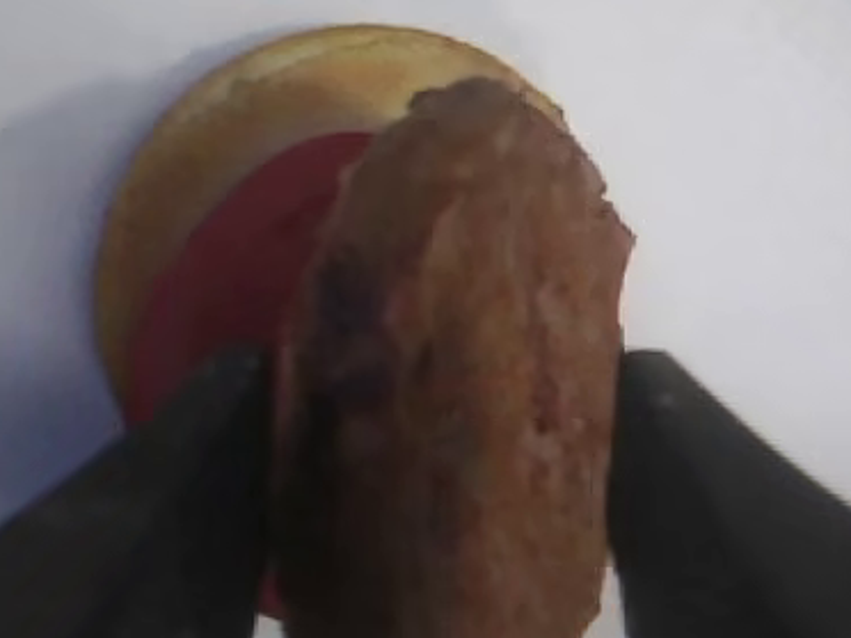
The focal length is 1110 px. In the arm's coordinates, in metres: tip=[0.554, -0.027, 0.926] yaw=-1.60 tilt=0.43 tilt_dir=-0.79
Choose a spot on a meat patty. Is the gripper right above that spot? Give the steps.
Meat patty: at (447, 499)
Going straight down, the gripper lands at: (448, 432)
Error right in the image: about -0.007 m
Error up in the image: about 0.000 m
Image right, in the arm's axes = (cos(yaw), sin(yaw)) = (cos(-1.60), sin(-1.60)) = (-0.029, -1.000)
Image up, in the arm's axes = (-sin(yaw), cos(yaw)) = (1.000, -0.029)
Move = error right * image right + error up * image up = -0.007 * (-0.029, -1.000) + 0.000 * (1.000, -0.029) = (0.000, 0.007) m
New position = tip + move = (0.554, -0.027) + (0.000, 0.007) = (0.554, -0.020) m
Length of the move = sqrt(0.000^2 + 0.007^2) = 0.007 m
Lined up (within 0.02 m)? 0.007 < 0.02, so yes
